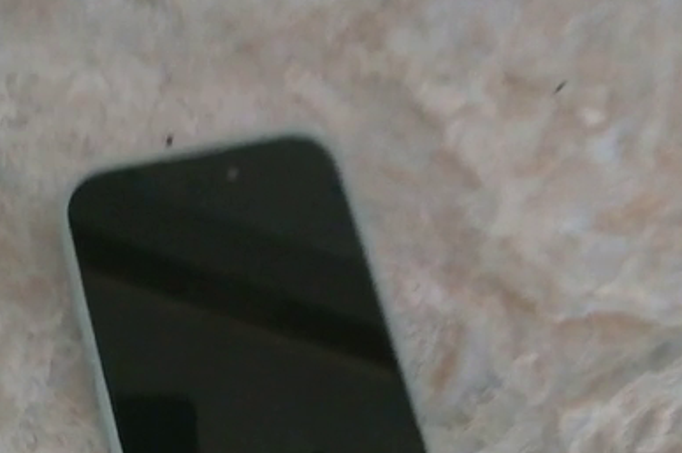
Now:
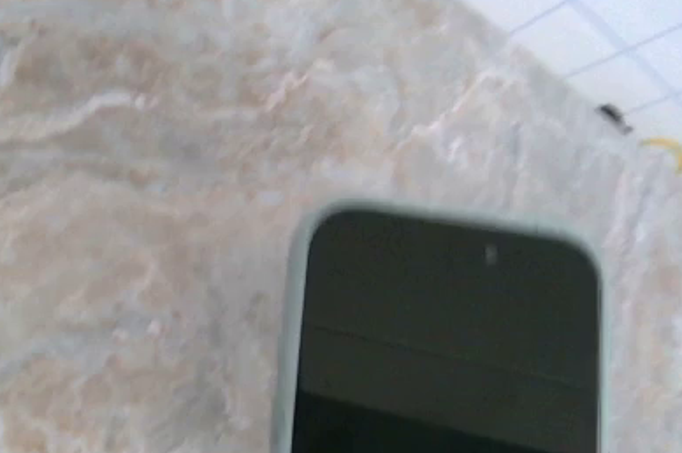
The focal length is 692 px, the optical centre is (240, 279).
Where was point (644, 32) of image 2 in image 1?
out of view
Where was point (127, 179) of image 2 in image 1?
out of view
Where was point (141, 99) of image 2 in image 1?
out of view
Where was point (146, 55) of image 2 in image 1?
out of view
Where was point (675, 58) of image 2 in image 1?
out of view
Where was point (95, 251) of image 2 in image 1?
out of view
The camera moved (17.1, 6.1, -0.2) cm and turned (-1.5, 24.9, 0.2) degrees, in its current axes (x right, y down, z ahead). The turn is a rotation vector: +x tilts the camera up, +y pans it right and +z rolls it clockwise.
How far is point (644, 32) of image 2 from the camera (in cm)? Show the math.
Match in image 1: out of view, so can't triangulate
Depth by eye: about 49.8 cm
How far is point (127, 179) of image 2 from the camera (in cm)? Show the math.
Match in image 1: out of view, so can't triangulate
Depth by eye: about 29.3 cm
